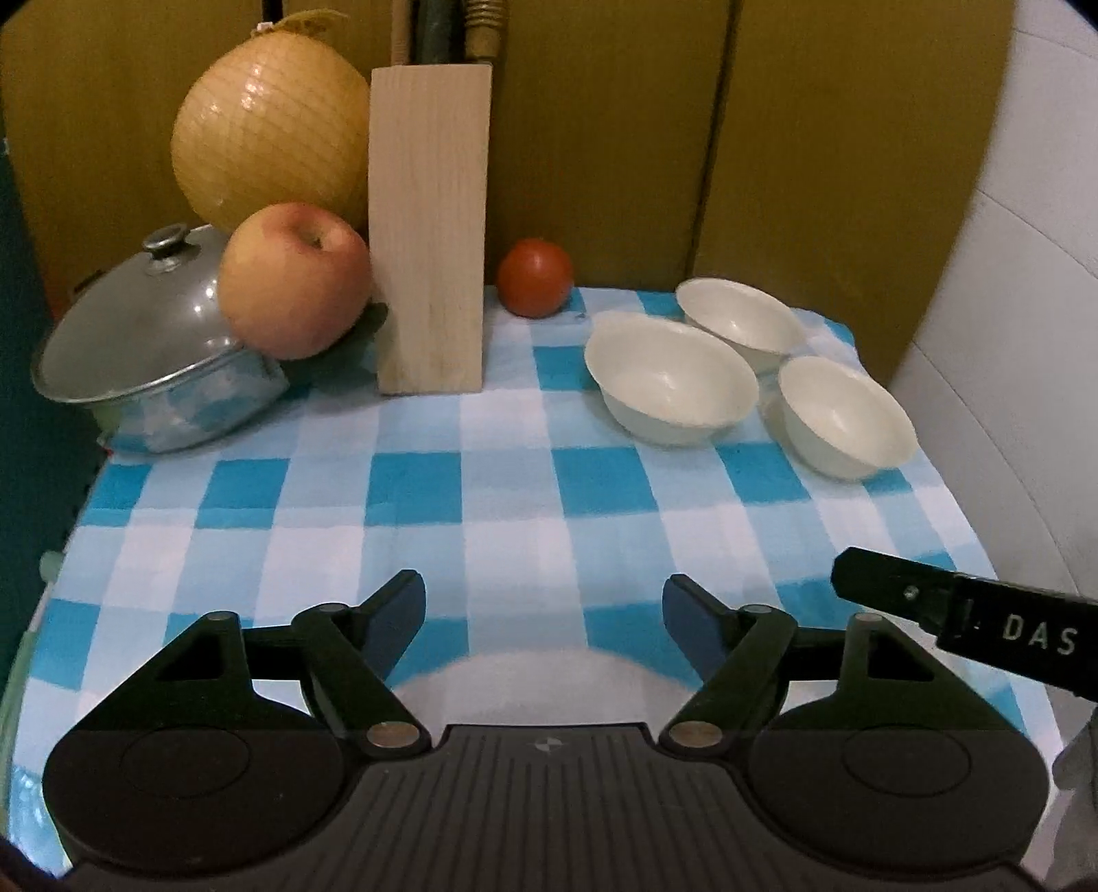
Operator: width of the tomato?
Robot: roughly 64 mm
Operator: Need the closer of the apple and the wooden knife block to the camera.
Robot: the apple
Operator: How much distance lies between the steel pot @ (158, 363) and the apple @ (296, 277), point to point?
Robot: roughly 212 mm
Operator: How far from the camera would you say the netted pomelo is?
Robot: roughly 214 mm
